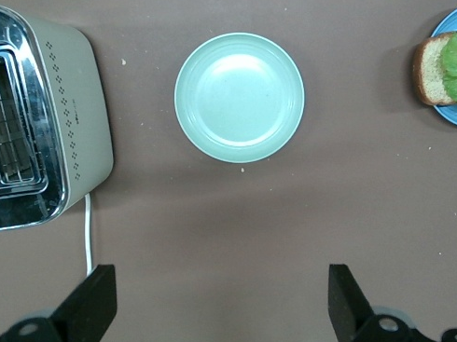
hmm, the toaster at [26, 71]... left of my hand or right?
left
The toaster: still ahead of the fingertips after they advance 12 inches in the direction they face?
no
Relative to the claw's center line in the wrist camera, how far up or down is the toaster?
4.4 inches up
